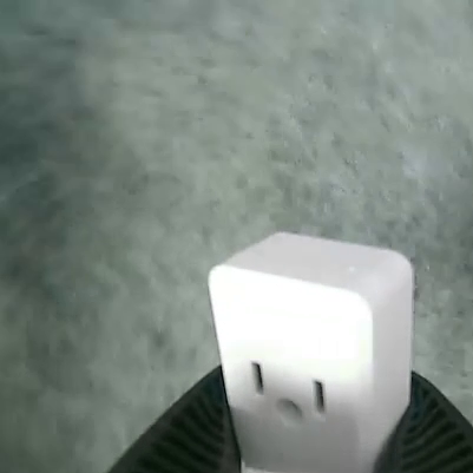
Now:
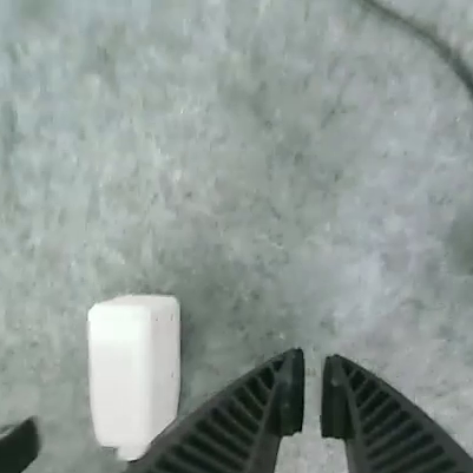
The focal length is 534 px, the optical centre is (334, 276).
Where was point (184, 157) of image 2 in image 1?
[393, 52]
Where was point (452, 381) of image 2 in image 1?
out of view
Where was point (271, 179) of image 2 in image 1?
[472, 111]
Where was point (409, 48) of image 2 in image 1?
out of view
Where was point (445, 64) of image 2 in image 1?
out of view
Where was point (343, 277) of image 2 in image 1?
out of view
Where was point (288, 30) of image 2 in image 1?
out of view
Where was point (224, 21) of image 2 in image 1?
out of view
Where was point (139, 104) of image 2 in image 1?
out of view
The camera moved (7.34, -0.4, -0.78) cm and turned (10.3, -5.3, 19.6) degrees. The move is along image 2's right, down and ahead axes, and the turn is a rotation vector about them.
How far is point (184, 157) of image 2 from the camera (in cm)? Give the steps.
Match in image 1: (393, 52)
Lens distortion: small
Corrected for the turn = (393, 52) rotated by (-10.3, 5.3, -19.6) degrees = (378, 141)
Parallax in x = 378 - 184 = 194 px
Pixels from centre = 378 - 334 = 44 px
Depth = (focal length · move right - pixels from centre · move ahead) / parallax = (534 · 7.34 - 44 · (-0.78)) / 194 = (3919.56 - (-34.32)) / 194 = 3953.88 / 194 = 20.4 cm
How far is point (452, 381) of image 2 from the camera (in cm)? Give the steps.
Match in image 1: out of view, so can't triangulate
Depth ≈ 19.8 cm
